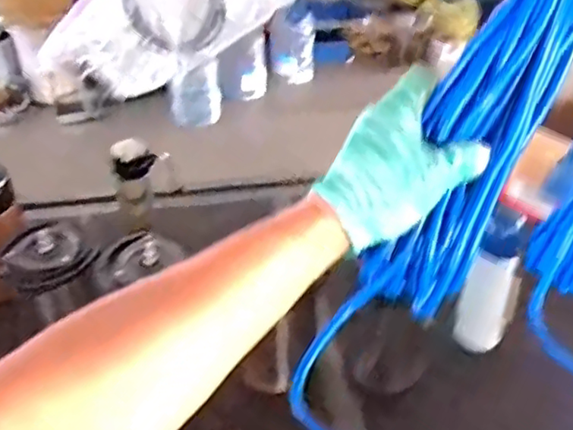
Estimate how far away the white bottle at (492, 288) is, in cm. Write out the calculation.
Edges: (522, 215), (467, 351)
Actual span ≈ 21.6 cm
Span in the image = √((522 - 467)² + (351 - 215)²) = 147 px
Focal length ≈ 610 px
Distance = focal length × actual span / span in the image = 610 × 21.6 / 147 = 89.6 cm
